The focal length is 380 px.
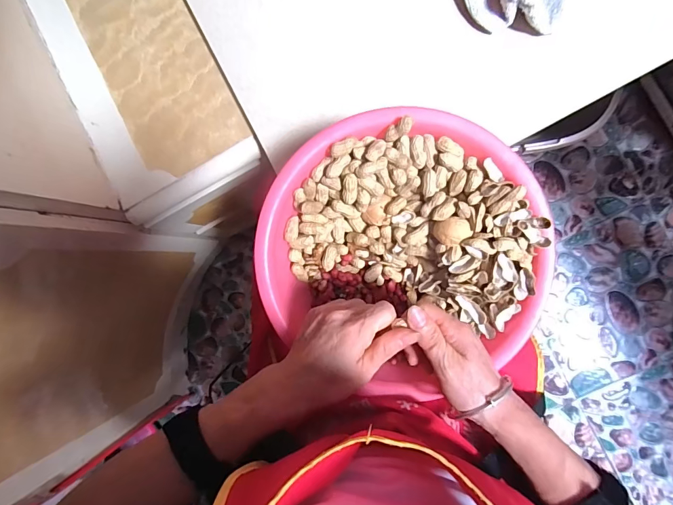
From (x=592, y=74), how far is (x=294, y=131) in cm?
33.2

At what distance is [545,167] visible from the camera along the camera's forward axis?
794mm

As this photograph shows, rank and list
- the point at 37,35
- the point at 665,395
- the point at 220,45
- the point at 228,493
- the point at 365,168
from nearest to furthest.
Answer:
the point at 228,493, the point at 365,168, the point at 220,45, the point at 37,35, the point at 665,395

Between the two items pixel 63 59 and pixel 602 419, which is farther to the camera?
pixel 602 419

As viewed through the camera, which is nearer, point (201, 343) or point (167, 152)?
point (167, 152)

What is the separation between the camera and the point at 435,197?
0.37 metres

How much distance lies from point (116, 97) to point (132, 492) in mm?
455

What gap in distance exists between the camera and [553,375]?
80.0cm

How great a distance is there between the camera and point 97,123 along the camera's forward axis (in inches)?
20.13

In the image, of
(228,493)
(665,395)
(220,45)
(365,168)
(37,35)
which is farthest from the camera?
(665,395)

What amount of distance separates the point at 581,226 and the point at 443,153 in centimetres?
59.6

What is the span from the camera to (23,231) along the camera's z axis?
0.37 m

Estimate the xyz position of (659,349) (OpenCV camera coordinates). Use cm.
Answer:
(63.8, 19.3, 76.7)

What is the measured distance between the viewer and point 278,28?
0.46m

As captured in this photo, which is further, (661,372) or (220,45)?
(661,372)

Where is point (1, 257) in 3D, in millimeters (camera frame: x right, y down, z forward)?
(-328, 5, 372)

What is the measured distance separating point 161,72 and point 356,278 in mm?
363

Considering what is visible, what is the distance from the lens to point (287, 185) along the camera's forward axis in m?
0.36

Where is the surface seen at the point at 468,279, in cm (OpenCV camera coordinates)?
(12.5, 2.6, 36.6)

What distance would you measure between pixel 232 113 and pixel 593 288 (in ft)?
2.48

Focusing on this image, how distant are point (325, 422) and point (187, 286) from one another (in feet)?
1.74

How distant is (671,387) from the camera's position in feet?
2.51

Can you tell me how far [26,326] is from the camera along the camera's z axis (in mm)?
472
